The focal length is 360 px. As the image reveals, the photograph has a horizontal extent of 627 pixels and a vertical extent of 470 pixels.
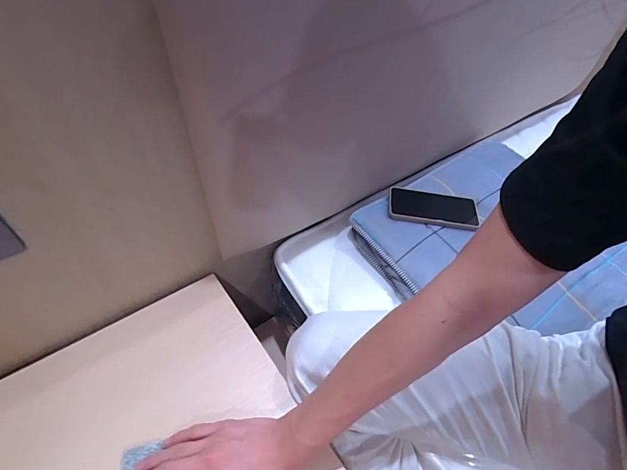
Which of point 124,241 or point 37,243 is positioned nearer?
point 37,243

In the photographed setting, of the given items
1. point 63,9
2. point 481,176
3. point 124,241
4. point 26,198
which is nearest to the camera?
point 63,9

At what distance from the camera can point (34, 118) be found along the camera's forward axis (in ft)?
1.180

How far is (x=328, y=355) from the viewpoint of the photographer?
450 mm

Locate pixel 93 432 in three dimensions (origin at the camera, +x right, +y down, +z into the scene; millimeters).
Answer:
(-296, 268, 518)

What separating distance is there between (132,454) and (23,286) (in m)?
0.235

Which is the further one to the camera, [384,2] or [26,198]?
[384,2]

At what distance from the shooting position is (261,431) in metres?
0.426

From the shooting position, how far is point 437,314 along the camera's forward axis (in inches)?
12.21

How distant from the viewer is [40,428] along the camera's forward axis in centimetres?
49.9

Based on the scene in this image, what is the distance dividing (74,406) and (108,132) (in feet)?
1.220

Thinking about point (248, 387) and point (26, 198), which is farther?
point (248, 387)

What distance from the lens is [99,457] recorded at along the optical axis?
0.516 m

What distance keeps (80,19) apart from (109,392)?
1.508 feet

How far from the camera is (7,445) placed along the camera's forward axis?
48.4 centimetres

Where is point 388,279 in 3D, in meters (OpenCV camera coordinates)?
(0.127, 0.074, 0.603)

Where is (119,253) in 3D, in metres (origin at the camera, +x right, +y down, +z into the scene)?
(-0.253, 0.024, 0.501)

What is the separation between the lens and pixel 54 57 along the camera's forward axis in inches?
13.76

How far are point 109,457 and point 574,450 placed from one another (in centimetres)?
57.9

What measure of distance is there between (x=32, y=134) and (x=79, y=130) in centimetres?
3.8

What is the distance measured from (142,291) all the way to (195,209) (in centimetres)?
16.5

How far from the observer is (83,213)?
0.430 metres

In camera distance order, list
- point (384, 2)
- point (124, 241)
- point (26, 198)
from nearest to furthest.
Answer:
point (26, 198), point (384, 2), point (124, 241)
